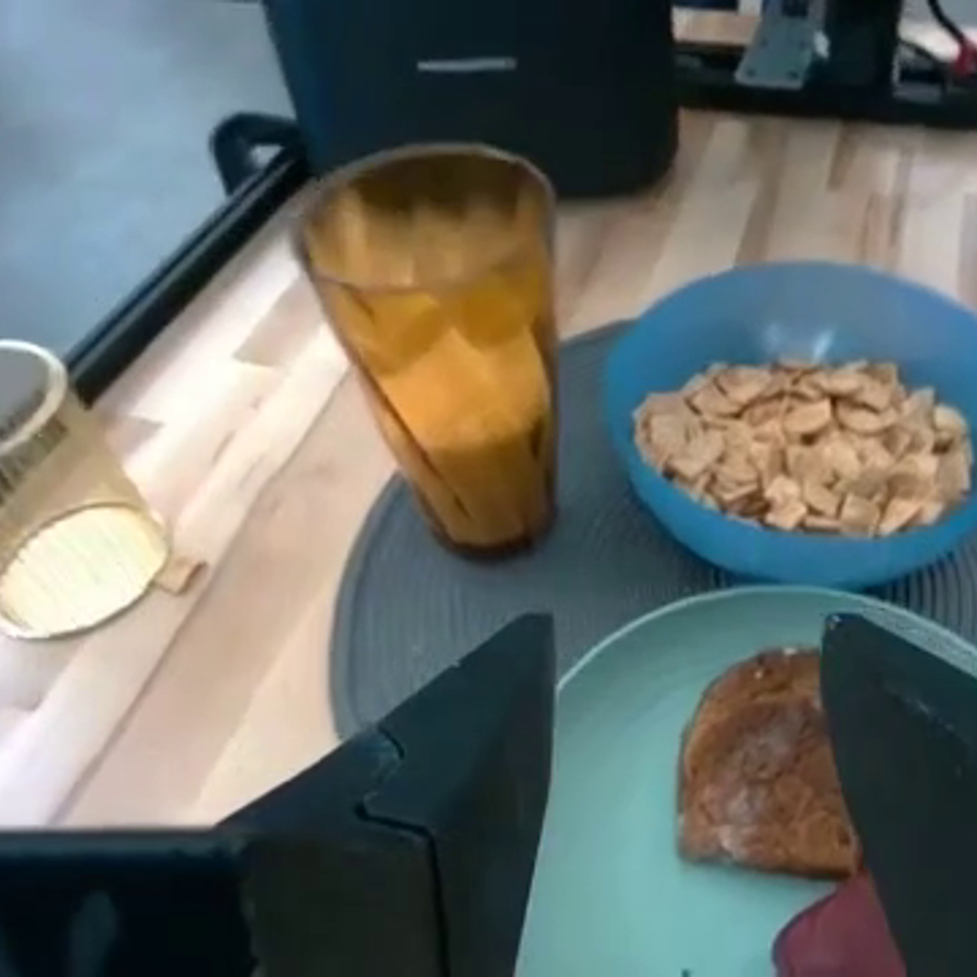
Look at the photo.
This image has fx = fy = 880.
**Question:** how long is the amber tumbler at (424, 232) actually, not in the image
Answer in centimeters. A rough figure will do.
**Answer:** 15 centimeters.

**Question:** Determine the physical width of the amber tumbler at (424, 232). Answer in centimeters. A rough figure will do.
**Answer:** 7 centimeters.

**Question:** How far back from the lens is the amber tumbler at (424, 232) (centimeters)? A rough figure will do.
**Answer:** 34 centimeters.

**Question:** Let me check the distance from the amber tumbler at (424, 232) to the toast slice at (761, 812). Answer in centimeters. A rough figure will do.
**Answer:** 24 centimeters.

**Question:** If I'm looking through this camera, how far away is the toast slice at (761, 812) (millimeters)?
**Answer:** 293 millimeters.

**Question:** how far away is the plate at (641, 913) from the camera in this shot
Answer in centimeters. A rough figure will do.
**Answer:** 29 centimeters.

